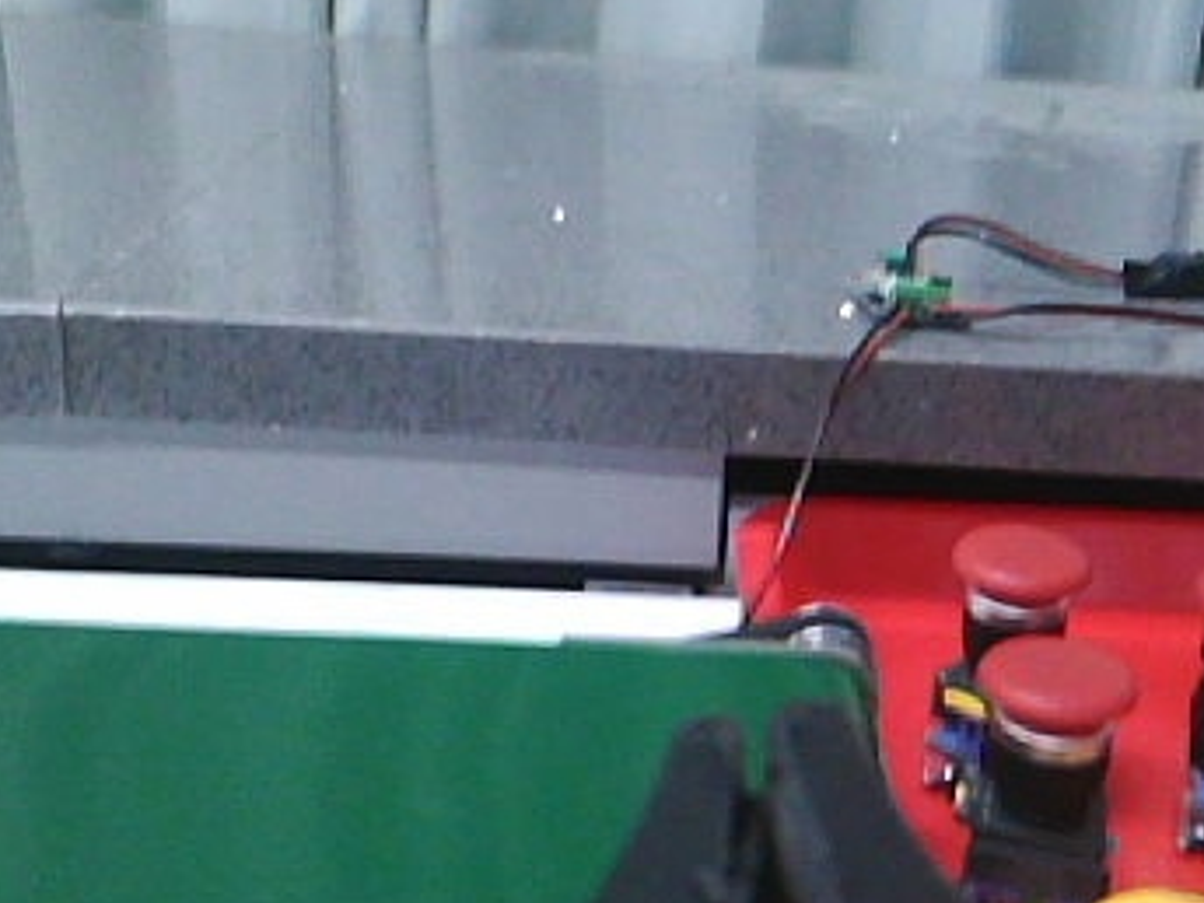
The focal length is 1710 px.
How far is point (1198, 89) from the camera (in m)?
1.197
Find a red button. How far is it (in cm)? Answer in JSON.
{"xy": [1062, 687], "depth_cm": 40.9}
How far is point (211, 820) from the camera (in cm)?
35.6
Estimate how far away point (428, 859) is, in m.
0.347
